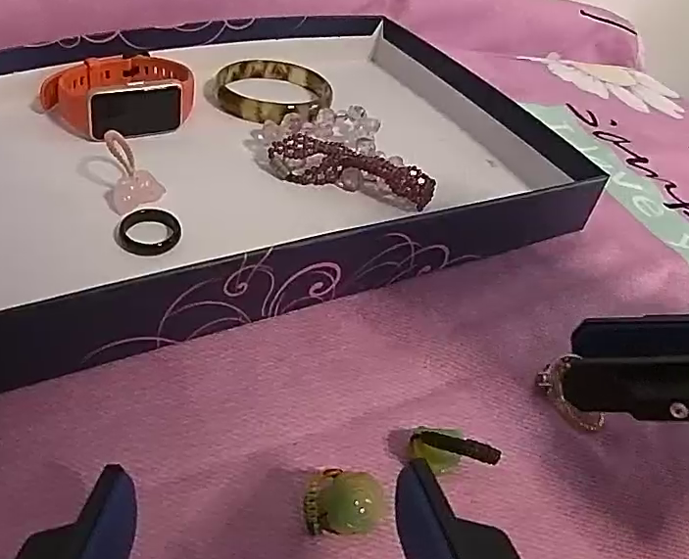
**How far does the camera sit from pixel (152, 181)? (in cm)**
22.5 centimeters.

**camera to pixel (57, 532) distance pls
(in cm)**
8.6 centimeters.

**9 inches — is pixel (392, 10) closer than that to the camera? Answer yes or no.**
No.

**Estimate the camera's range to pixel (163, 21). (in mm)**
352 millimeters.

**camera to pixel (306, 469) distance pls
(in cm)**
15.5 centimeters.

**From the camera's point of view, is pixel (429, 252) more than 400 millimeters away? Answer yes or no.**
No.

